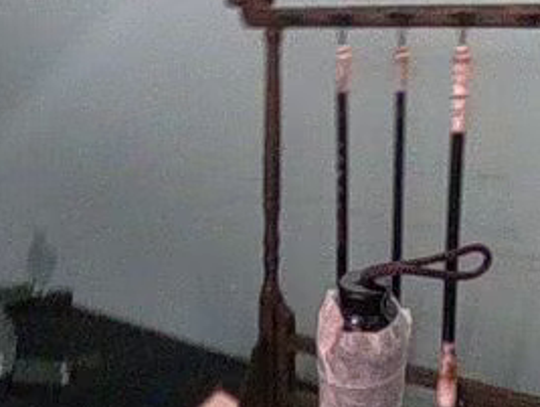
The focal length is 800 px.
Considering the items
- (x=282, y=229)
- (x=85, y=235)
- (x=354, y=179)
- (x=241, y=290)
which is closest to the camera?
(x=354, y=179)

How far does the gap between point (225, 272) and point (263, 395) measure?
0.23 m

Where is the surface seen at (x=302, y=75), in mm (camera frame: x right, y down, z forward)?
(29, -111, 706)

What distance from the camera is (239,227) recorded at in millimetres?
792

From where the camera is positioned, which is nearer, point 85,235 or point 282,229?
point 282,229

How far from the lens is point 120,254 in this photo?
92.6 centimetres

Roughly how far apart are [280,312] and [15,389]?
19.3cm

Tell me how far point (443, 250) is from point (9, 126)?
612 millimetres

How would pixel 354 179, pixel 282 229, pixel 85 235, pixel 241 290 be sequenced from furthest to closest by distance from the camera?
pixel 85 235, pixel 241 290, pixel 282 229, pixel 354 179

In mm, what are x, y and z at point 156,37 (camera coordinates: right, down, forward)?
(-112, -165, 814)

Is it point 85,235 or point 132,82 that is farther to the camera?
point 85,235

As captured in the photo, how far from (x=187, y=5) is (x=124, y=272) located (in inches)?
12.69

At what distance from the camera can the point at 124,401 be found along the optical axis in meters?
0.74

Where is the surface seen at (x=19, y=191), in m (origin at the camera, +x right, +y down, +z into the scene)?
(-0.318, -0.014, 1.036)

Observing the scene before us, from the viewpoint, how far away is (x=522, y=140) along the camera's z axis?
582mm

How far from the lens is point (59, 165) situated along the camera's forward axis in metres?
0.96

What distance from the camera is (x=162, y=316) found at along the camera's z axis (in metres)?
0.90

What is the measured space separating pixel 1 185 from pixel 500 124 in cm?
70.4

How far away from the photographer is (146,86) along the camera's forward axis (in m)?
0.84

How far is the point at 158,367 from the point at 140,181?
0.20 meters

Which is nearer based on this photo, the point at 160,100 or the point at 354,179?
the point at 354,179

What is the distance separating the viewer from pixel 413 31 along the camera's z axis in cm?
62.4

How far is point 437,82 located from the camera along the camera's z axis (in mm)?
619
